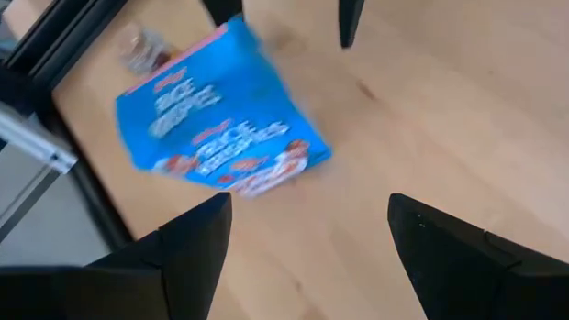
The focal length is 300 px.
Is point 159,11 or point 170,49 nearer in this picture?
point 170,49

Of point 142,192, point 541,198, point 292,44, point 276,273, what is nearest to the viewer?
point 541,198

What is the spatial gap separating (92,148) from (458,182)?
1.129 feet

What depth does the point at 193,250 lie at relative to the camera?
0.07m

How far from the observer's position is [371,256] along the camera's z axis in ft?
0.67

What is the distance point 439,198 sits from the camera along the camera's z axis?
198mm

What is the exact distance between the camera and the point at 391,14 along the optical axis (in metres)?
0.23

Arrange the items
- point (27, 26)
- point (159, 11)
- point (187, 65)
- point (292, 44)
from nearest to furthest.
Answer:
1. point (187, 65)
2. point (292, 44)
3. point (159, 11)
4. point (27, 26)

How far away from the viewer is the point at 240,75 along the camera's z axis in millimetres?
126

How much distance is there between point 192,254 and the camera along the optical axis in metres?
0.07

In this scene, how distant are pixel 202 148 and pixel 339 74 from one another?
0.14 metres

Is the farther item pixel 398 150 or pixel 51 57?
pixel 51 57

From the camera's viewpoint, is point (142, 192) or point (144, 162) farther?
point (142, 192)

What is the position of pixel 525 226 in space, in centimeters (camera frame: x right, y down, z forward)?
(14.6, 4.0, 17.9)

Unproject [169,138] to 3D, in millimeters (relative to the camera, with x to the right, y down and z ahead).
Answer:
(-49, -9, 126)

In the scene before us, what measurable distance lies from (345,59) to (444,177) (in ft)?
0.38

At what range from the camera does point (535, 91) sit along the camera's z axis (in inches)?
7.49

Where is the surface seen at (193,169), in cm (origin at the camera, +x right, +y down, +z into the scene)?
(-4.4, 0.4, 14.4)

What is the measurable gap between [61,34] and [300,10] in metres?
0.30

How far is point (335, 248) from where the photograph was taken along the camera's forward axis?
21.4cm

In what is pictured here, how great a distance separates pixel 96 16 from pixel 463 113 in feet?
1.26

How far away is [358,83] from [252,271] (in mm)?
167

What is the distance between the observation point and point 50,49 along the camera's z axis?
34.5 cm
